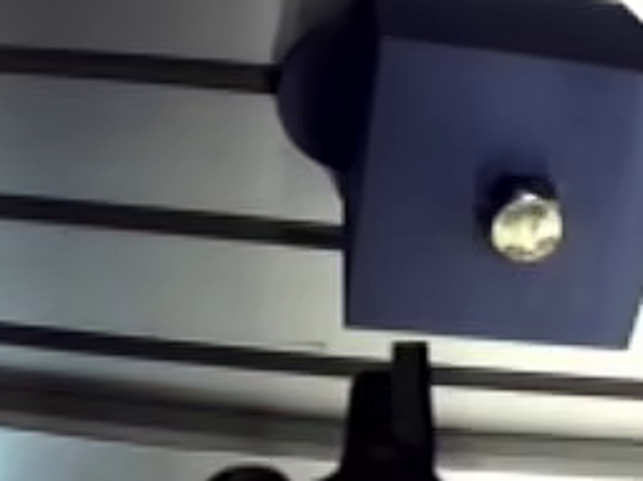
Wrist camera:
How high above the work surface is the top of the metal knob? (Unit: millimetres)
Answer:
79
